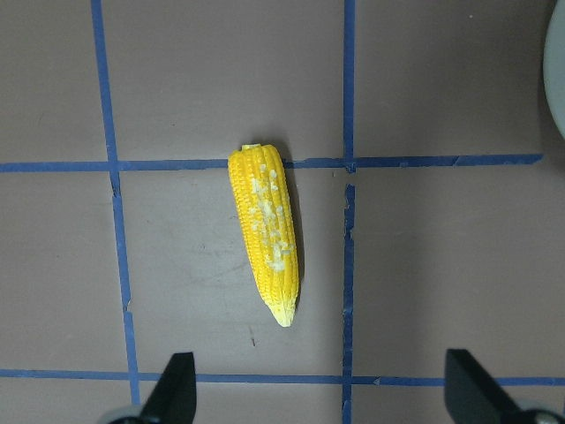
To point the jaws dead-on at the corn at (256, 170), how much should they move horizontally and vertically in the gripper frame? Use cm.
3.9 cm left; 7.3 cm up.
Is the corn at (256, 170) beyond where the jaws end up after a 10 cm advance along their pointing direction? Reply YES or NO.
YES.
